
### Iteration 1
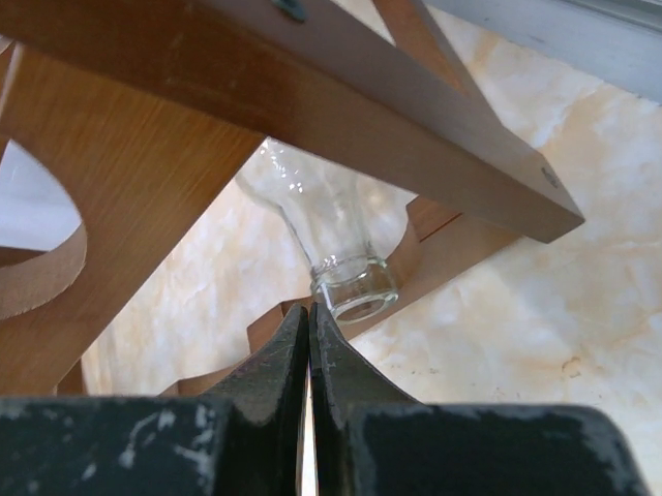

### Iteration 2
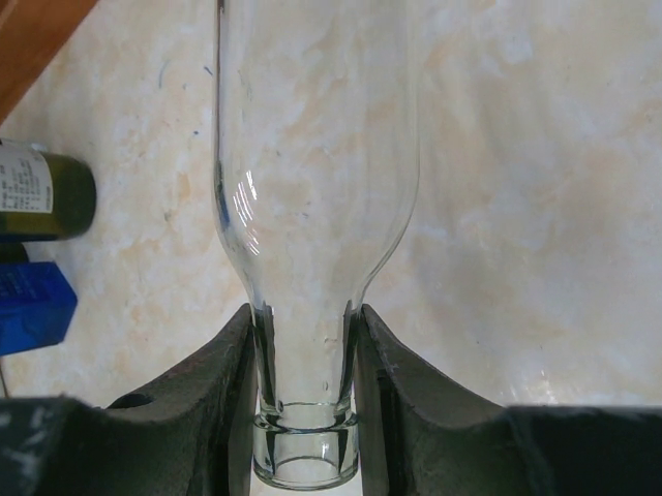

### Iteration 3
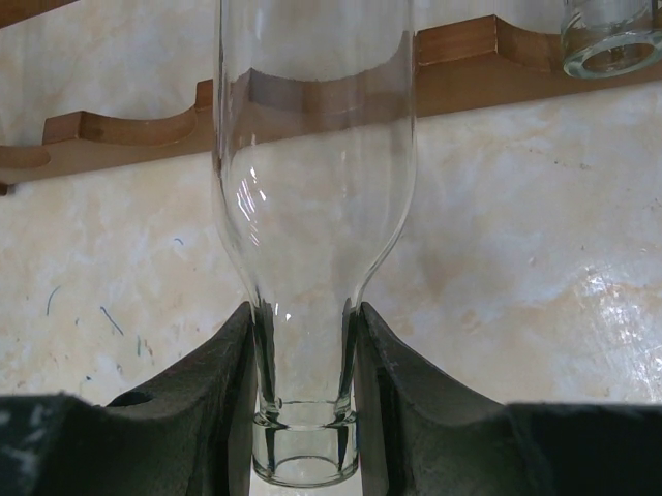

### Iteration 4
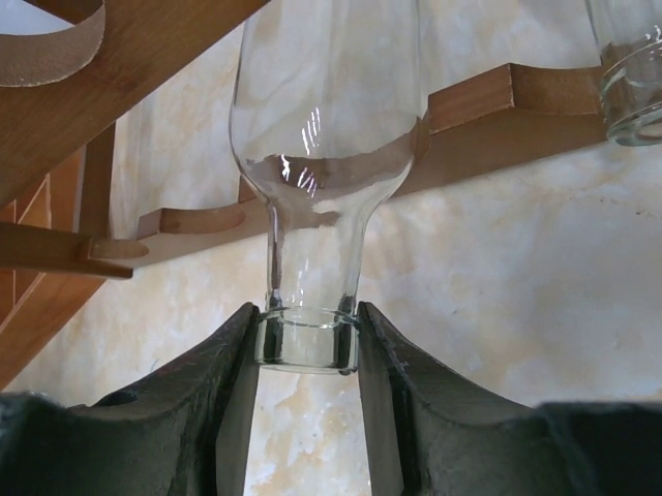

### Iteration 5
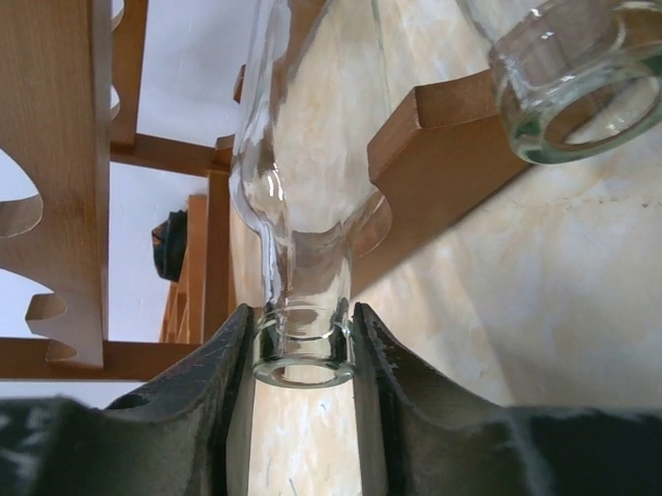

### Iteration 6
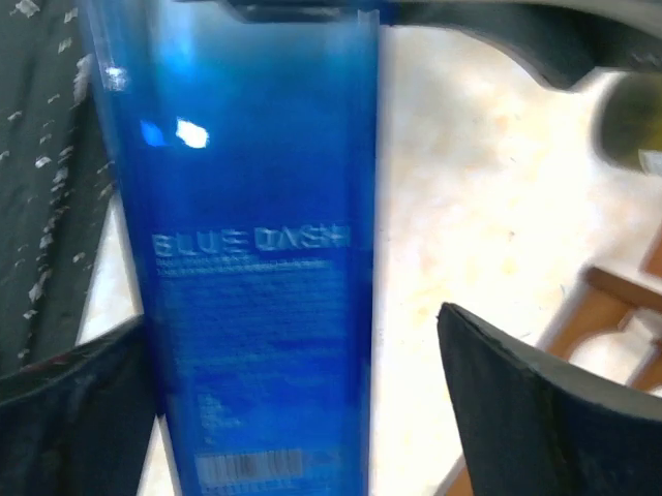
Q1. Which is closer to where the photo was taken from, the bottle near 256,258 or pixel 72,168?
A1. The bottle near 256,258

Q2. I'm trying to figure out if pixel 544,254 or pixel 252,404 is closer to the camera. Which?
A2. Pixel 252,404

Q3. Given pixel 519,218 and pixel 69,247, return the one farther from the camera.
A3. Pixel 519,218

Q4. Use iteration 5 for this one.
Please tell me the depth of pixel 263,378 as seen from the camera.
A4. Approximately 85 millimetres

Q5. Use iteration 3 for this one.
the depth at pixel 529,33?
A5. Approximately 159 millimetres

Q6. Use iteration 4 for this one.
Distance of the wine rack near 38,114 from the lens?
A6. Approximately 117 millimetres

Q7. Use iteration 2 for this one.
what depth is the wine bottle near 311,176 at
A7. Approximately 104 millimetres

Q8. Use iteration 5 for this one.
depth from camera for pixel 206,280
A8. Approximately 400 millimetres

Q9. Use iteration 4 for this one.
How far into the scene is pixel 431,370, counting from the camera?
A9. Approximately 91 millimetres

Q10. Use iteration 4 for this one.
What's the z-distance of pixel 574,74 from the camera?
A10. Approximately 131 millimetres

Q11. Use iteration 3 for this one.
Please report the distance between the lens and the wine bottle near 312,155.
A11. Approximately 123 millimetres

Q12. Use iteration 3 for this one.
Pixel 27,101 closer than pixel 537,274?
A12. No

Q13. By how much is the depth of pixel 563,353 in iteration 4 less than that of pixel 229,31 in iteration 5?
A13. 299 millimetres

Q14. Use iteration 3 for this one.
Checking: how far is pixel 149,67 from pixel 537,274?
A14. Approximately 241 millimetres

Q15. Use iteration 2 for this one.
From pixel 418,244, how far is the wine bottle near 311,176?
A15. Approximately 125 millimetres

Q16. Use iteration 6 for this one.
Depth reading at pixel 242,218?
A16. Approximately 101 millimetres

